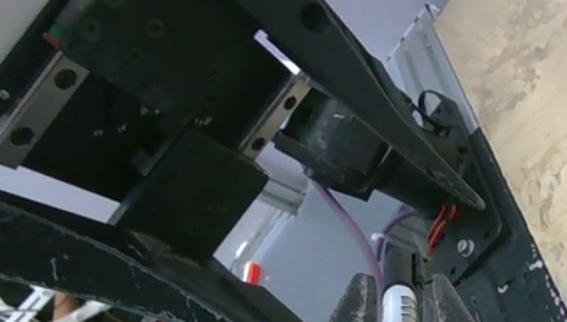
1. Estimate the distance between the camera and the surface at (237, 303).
It's roughly 211 millimeters from the lens.
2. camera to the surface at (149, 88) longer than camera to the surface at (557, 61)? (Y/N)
N.
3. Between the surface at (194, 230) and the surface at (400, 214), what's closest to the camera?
That's the surface at (194, 230).
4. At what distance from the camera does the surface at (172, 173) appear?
The depth is 220 millimeters.
